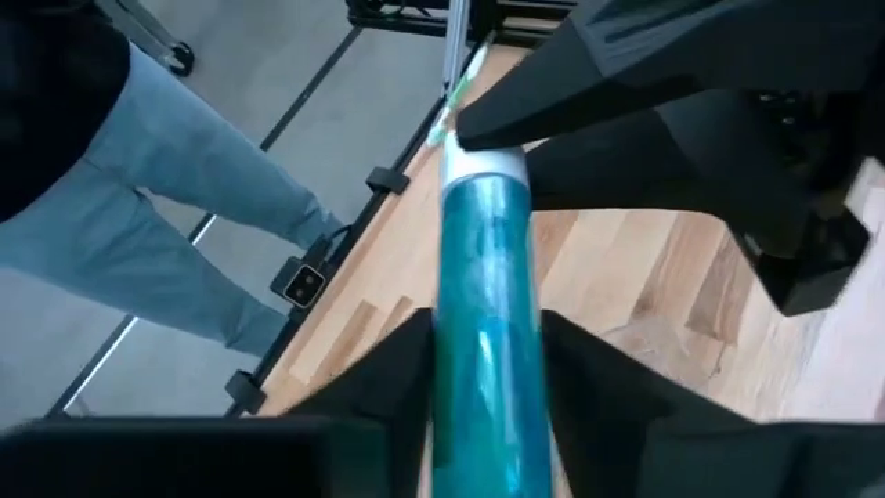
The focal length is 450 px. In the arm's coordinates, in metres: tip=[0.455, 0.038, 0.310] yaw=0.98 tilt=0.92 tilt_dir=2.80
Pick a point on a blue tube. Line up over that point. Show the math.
Blue tube: pixel (490, 401)
Spot straight below the gripper: (486, 326)
Error right in the picture ≈ 0.006 m
Error up in the picture ≈ -0.024 m
Picture right, in the arm's axes = (cos(yaw), sin(yaw)) = (cos(0.98), sin(0.98)) = (0.557, 0.830)
Picture up, in the arm's axes = (-sin(yaw), cos(yaw)) = (-0.830, 0.557)
Move = error right × picture right + error up × picture up = 0.006 × (0.557, 0.830) + (-0.024) × (-0.830, 0.557) = (0.023, -0.008) m
New position = tip + move = (0.455, 0.038) + (0.023, -0.008) = (0.478, 0.030) m
Distance to move = √(0.023² + (-0.008)²) = 0.024 m
Lined up to begin with (within 0.02 m)? 0.024 ≥ 0.02, so no
